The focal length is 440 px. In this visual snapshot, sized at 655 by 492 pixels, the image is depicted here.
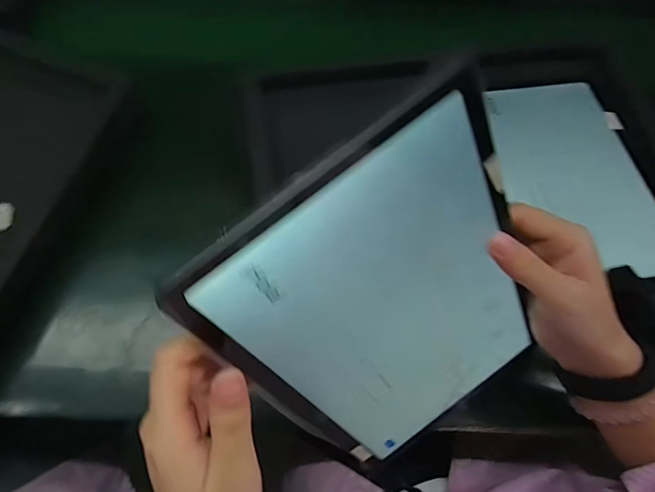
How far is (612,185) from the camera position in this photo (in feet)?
1.585

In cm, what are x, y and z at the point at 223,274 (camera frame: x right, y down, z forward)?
(-4.5, 1.2, 18.9)

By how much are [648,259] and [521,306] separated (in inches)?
9.95

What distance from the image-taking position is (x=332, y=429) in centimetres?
28.8

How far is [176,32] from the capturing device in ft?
1.838

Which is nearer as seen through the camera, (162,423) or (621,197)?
(162,423)

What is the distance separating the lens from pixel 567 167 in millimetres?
544

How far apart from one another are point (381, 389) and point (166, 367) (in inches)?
5.68

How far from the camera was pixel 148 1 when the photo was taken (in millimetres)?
560

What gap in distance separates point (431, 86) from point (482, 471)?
1.532 feet

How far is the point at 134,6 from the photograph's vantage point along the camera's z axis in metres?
0.554

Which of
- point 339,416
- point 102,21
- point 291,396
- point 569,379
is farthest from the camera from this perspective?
point 102,21

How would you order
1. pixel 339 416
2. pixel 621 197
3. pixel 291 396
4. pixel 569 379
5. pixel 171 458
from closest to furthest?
pixel 171 458, pixel 291 396, pixel 339 416, pixel 569 379, pixel 621 197

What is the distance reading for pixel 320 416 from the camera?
274 mm

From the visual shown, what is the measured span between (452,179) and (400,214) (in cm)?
3.1

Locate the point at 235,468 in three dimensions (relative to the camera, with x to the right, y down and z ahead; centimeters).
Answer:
(-4.1, 9.9, 19.6)

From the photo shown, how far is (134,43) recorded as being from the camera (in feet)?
1.779

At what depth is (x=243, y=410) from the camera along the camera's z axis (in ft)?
0.630

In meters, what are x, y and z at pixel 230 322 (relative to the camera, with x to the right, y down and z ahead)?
(-0.045, 0.035, 0.202)

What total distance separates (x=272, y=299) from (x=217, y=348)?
3.5 cm

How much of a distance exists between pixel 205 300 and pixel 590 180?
0.494 meters

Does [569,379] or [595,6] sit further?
[595,6]
